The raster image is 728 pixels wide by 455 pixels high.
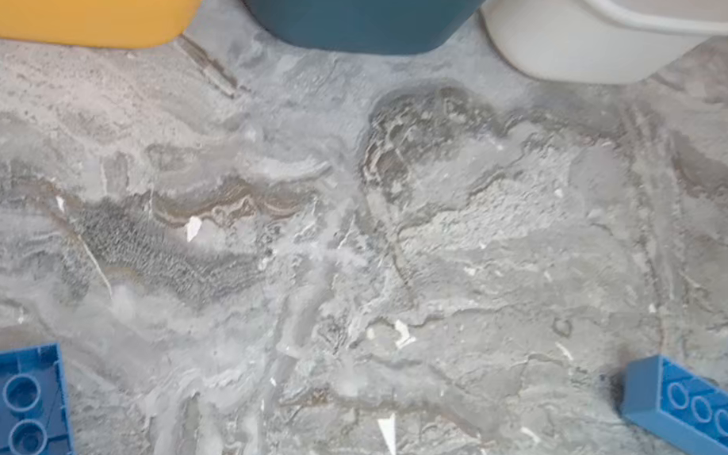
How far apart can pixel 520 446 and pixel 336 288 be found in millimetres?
121

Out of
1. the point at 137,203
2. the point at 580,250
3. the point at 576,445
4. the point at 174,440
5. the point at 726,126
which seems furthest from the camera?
the point at 726,126

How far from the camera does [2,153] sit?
0.707ft

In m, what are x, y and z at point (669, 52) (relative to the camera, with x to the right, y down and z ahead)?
(0.176, -0.094, 0.405)

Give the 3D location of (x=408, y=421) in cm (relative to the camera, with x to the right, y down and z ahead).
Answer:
(2.0, 8.9, 26.3)

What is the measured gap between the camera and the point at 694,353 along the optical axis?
0.380 m

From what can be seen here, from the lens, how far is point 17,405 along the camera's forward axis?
0.163 meters

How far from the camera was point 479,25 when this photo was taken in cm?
41.1

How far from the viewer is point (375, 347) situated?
27.1 centimetres

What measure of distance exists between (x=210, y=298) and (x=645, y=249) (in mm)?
290

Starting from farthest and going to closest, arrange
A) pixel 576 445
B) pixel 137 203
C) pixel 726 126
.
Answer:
pixel 726 126 > pixel 576 445 > pixel 137 203

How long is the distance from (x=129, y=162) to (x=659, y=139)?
14.65 inches

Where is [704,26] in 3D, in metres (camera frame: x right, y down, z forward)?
(0.185, -0.103, 0.389)

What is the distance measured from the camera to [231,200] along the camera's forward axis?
10.40 inches

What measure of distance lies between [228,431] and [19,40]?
200mm

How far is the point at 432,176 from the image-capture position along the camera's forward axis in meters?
0.336

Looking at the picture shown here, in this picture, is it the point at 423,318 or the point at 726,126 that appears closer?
the point at 423,318

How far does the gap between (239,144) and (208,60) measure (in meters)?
0.049

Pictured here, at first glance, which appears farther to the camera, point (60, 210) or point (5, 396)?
point (60, 210)

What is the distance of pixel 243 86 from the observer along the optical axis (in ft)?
0.969

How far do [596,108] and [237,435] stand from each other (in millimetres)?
334

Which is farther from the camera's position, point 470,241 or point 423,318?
point 470,241

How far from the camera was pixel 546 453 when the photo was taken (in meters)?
0.296
